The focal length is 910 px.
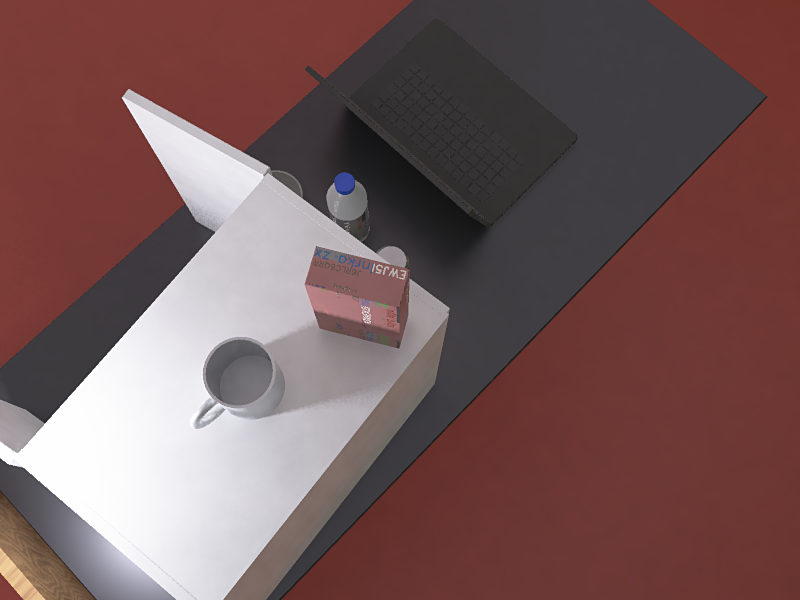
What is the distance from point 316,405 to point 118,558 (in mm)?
562

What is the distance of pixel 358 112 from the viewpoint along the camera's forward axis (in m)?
1.342

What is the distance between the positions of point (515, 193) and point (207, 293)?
65.3cm

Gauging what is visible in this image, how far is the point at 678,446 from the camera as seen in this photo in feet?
7.669

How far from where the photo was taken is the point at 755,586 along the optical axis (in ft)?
7.361

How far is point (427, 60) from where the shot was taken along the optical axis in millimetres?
1581

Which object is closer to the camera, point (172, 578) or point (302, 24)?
point (172, 578)

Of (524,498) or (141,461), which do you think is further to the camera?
(524,498)

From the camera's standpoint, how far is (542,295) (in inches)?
58.16

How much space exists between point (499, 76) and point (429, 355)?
0.653m

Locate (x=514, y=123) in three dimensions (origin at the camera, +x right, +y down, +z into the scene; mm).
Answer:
(195, -301, 1548)

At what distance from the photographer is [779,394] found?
7.791ft

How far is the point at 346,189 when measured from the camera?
1321mm

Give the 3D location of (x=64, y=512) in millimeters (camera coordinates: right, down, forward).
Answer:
(-511, 323, 1382)

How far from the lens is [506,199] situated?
1510mm

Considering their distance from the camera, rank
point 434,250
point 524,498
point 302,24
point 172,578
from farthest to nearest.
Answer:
point 302,24, point 524,498, point 434,250, point 172,578

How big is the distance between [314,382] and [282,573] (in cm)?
43.0
